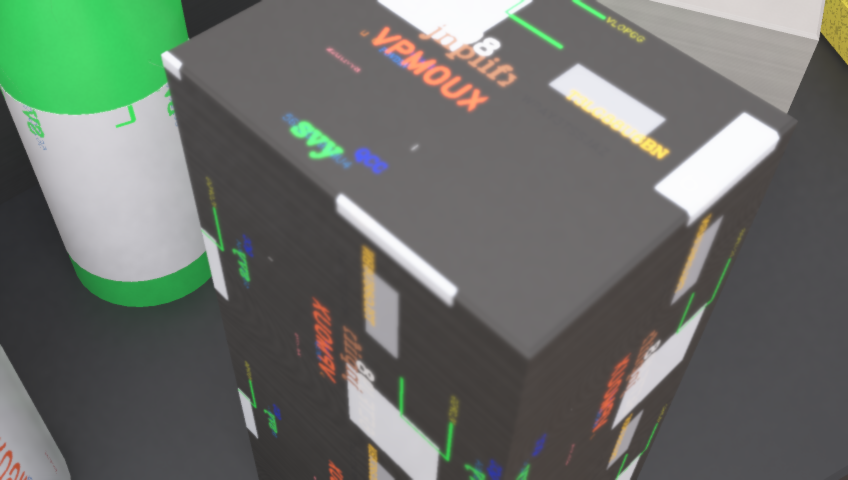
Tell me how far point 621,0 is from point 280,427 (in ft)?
0.68

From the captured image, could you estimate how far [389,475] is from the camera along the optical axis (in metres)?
0.21

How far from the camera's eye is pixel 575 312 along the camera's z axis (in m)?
0.14

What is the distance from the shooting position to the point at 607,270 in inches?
5.65

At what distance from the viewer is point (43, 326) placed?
339 mm

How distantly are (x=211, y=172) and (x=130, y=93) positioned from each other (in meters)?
0.10

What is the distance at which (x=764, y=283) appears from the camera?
1.181ft

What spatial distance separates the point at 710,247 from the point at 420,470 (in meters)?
0.07

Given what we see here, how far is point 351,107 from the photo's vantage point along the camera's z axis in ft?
0.54

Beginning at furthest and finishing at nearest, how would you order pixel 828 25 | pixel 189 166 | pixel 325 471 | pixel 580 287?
pixel 828 25, pixel 325 471, pixel 189 166, pixel 580 287

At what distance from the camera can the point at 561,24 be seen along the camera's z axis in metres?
0.18

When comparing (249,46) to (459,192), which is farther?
(249,46)

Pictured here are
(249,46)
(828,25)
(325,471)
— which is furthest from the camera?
(828,25)

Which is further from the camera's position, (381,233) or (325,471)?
(325,471)

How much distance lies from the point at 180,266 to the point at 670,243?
221 millimetres

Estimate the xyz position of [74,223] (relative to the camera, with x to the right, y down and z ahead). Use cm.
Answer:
(-11.2, -0.5, 31.4)

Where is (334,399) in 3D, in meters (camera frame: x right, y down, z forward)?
(-0.019, 0.034, 0.206)

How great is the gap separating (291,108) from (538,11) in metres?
0.05

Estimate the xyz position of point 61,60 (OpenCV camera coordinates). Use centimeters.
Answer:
(-9.6, -4.8, 26.0)

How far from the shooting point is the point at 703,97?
16.8 centimetres

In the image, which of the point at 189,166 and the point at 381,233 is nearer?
the point at 381,233

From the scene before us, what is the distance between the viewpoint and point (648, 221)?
5.90 inches

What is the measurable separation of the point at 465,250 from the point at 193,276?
0.22 meters
